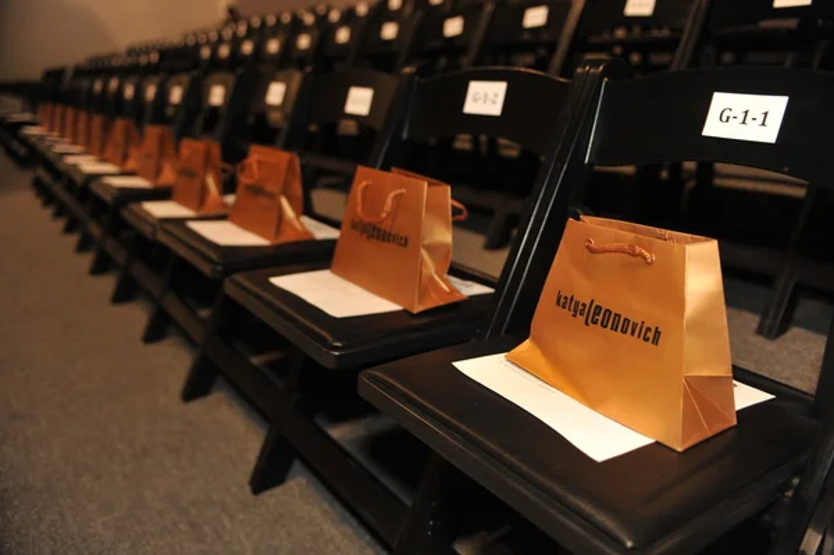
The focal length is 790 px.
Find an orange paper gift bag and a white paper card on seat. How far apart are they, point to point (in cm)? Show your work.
Orange paper gift bag: at (635, 331), depth ≈ 72.6 cm
White paper card on seat: at (567, 406), depth ≈ 75.8 cm
Gap in the image plane ≈ 9.3 cm
Depth gap = 75.8 - 72.6 = 3.2 cm
Total distance = √(gap in the image plane² + depth gap²) = √(9.3² + 3.2²) = 9.8 cm
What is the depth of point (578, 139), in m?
0.96
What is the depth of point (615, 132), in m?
0.95
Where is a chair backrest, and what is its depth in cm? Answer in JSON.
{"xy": [492, 118], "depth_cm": 111.8}
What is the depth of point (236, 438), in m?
1.25
